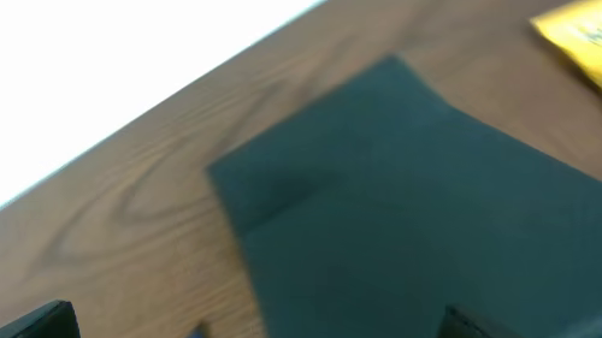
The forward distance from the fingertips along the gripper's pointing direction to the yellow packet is 0.224 metres.
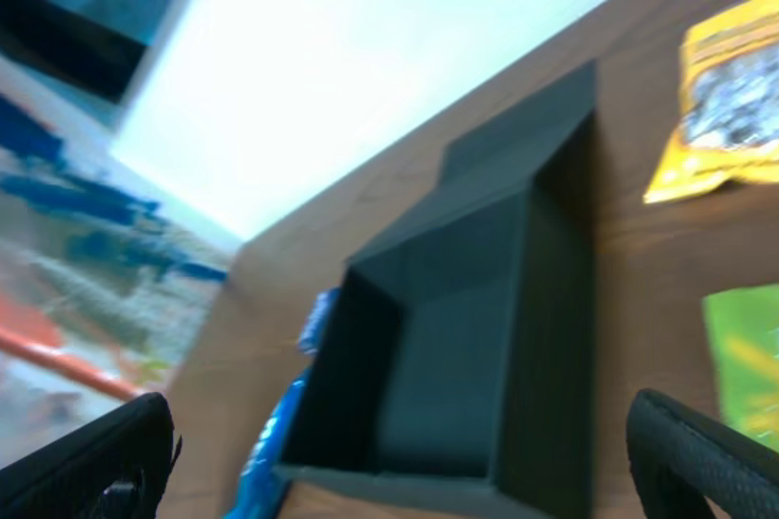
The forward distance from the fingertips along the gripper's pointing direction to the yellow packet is 0.185 metres.
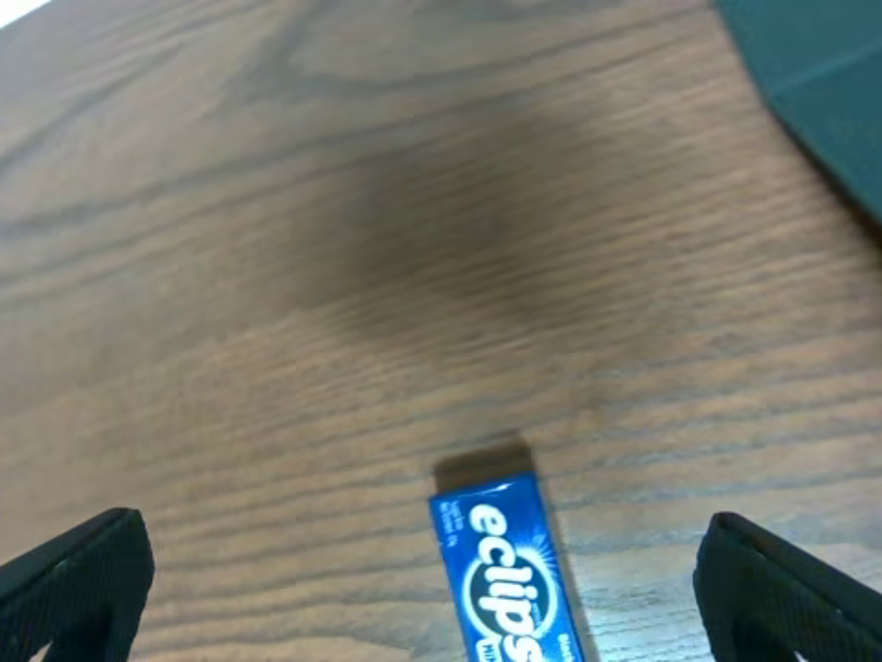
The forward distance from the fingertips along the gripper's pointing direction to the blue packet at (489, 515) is 0.081 metres.
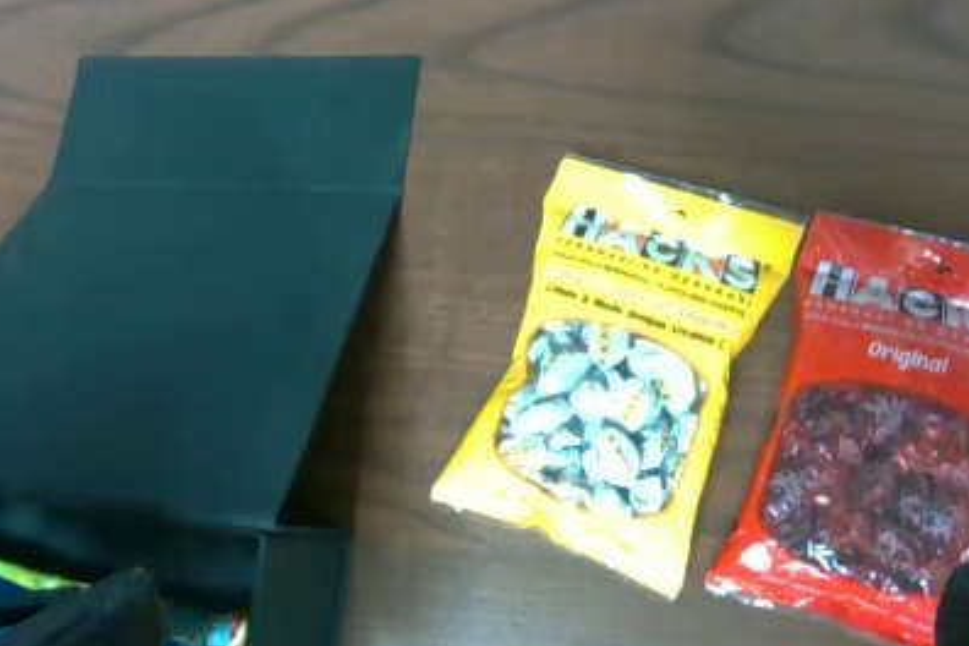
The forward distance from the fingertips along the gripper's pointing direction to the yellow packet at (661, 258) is 0.259 metres.
